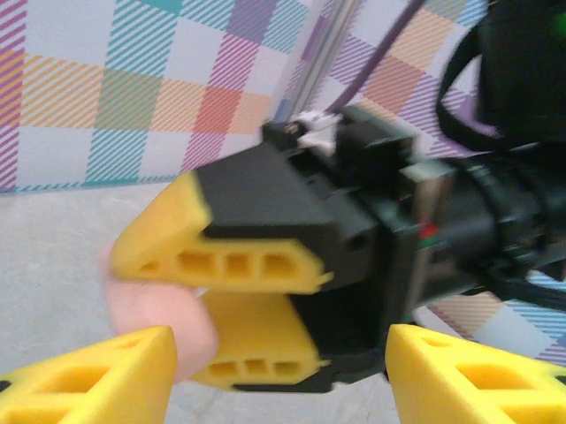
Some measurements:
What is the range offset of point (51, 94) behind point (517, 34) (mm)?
291 mm
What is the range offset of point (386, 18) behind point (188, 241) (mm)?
565 mm
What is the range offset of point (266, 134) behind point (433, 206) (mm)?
84 mm
